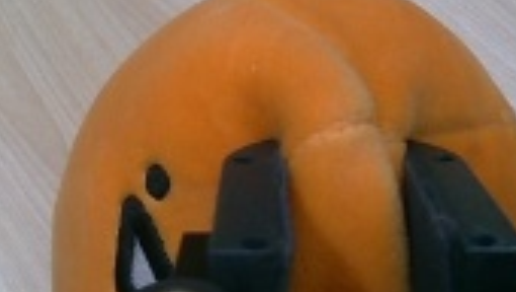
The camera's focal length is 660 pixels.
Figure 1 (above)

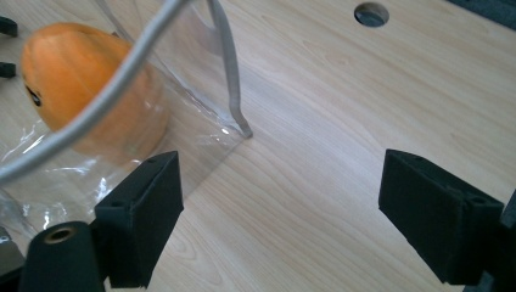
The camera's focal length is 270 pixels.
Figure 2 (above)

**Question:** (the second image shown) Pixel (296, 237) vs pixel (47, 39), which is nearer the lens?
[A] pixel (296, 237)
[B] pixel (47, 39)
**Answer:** [B]

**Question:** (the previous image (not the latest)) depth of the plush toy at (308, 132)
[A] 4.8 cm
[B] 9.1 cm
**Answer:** [B]

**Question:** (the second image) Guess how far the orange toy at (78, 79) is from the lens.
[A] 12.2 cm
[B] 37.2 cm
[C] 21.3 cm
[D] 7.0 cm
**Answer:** [C]

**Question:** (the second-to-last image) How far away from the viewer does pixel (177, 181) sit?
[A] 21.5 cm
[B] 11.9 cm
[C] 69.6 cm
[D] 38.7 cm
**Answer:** [B]

